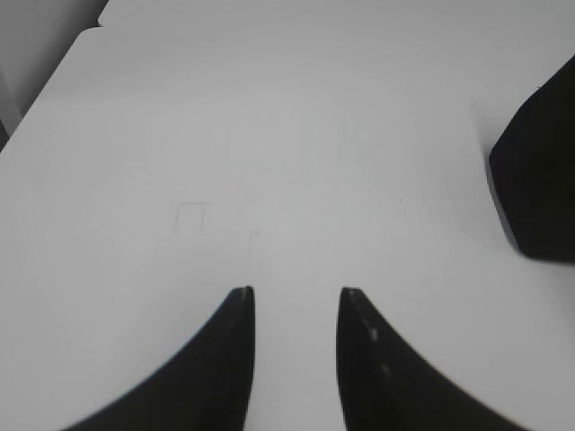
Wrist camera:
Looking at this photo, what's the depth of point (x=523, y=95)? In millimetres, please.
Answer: 490mm
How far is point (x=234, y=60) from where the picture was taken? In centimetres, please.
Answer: 52.1cm
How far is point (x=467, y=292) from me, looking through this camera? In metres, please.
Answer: 0.324m
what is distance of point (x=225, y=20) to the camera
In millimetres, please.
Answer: 588mm
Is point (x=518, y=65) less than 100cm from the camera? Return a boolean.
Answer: true
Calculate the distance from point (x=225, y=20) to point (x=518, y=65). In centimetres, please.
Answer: 37.1cm
